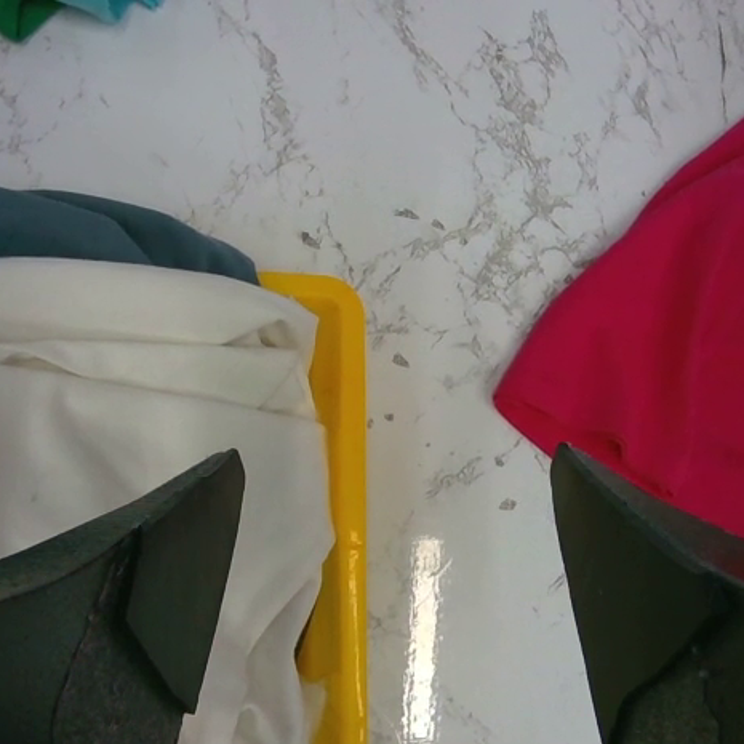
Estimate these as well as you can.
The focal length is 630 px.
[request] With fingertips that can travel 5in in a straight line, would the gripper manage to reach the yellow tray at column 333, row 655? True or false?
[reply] false
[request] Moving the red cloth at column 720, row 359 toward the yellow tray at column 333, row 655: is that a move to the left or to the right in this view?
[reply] left
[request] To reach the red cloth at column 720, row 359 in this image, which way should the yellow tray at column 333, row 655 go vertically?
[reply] up
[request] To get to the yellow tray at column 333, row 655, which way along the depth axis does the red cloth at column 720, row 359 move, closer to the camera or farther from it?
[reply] closer
